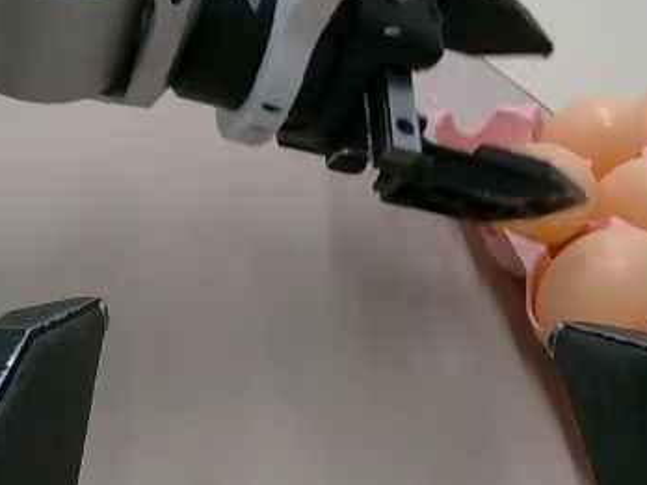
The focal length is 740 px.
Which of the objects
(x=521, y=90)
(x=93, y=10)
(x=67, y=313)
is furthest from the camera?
(x=521, y=90)

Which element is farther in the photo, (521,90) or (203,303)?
(521,90)

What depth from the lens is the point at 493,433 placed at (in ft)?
0.825

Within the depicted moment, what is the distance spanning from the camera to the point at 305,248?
296 mm

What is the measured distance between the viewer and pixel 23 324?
0.252 feet

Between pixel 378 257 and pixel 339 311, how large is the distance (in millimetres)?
35

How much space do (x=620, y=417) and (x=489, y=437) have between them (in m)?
0.169

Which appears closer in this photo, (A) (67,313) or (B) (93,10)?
(A) (67,313)

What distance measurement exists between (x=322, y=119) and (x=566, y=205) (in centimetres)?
8.7

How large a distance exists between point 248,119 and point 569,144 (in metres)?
0.168

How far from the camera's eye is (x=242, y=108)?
0.705 feet

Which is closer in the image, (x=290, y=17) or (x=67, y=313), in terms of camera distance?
(x=67, y=313)

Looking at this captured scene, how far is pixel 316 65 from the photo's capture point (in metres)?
0.208

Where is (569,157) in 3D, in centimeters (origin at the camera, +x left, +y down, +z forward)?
(-10.0, -3.5, 30.8)

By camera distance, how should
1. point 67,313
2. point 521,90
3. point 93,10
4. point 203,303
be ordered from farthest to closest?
1. point 521,90
2. point 203,303
3. point 93,10
4. point 67,313

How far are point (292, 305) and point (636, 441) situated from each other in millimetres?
195

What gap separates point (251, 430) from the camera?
233mm

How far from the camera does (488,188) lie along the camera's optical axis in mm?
228

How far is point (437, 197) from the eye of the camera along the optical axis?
22.7 cm

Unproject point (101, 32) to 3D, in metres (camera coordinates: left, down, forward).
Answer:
(0.057, -0.054, 0.189)

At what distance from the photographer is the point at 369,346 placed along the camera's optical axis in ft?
0.878

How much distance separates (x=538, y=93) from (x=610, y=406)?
0.346m

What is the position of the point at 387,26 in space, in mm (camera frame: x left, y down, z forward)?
(-17, -58, 202)
